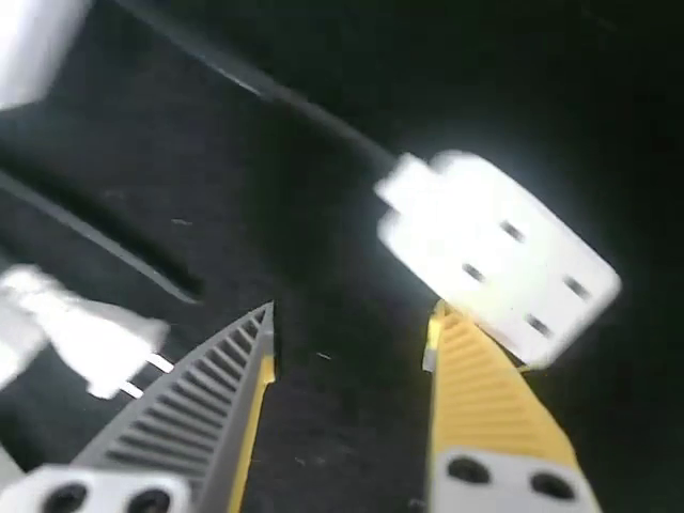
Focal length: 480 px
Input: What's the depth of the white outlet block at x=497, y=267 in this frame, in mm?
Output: 121 mm
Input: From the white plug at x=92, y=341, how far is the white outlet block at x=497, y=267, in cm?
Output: 10.4 cm
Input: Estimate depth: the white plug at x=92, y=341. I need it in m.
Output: 0.125 m
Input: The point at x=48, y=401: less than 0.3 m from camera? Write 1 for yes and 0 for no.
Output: 1
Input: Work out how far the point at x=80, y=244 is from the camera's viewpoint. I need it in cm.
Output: 12.0 cm
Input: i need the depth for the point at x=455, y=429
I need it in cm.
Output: 8.6 cm
